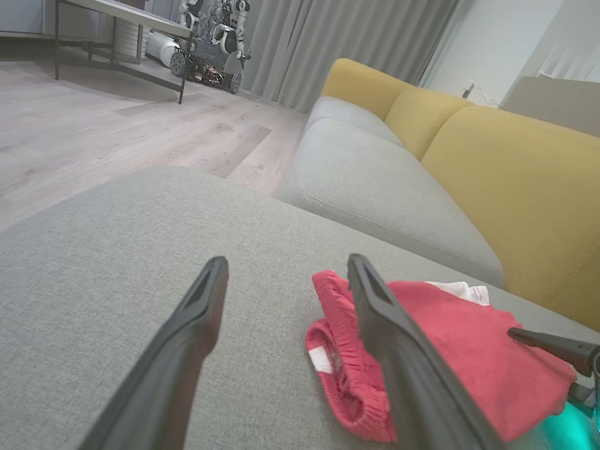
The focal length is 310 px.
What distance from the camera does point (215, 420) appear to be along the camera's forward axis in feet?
0.61

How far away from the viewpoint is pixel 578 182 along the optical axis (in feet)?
2.28

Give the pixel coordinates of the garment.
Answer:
(449, 356)

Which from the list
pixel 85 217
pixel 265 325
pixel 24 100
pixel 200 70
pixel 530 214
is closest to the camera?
pixel 265 325

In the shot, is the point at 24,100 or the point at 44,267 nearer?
the point at 44,267

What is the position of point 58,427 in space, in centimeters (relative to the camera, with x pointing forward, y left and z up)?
(15.6, 13.7, -11.6)

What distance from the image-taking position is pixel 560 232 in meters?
0.68

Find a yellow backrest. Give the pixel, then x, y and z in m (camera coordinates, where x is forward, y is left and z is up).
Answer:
(542, 207), at (0.760, -0.593, 0.044)

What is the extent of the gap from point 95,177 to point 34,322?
101.1 centimetres

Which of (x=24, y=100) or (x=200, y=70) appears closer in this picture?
(x=24, y=100)

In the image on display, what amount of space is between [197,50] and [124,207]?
3196mm

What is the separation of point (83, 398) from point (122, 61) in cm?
324.2

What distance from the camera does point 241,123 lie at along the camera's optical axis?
2.29m

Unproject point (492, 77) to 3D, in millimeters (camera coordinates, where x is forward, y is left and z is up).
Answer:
(1906, -1173, 901)

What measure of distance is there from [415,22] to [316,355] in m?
3.92

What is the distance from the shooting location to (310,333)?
0.25m

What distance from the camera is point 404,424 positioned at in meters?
0.06

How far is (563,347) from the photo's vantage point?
27.0 cm

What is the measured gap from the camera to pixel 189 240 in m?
0.32
